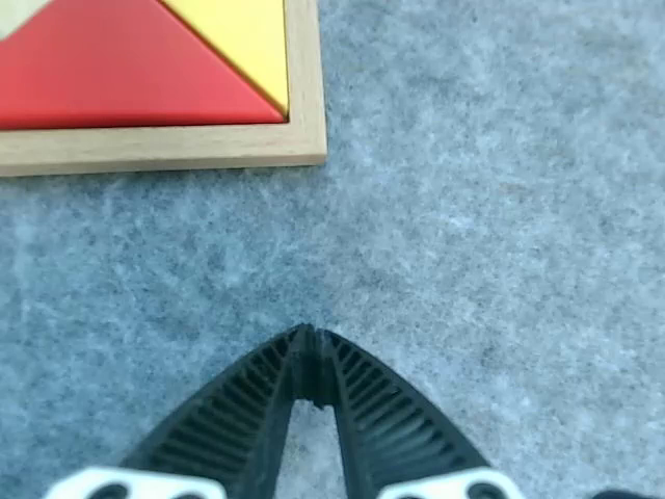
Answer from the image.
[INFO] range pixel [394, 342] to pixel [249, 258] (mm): 47
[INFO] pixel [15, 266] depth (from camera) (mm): 125
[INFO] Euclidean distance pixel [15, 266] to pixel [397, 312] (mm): 104
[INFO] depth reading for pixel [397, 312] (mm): 135
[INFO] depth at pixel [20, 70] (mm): 122
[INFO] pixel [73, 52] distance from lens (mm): 124
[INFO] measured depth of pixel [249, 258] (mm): 132
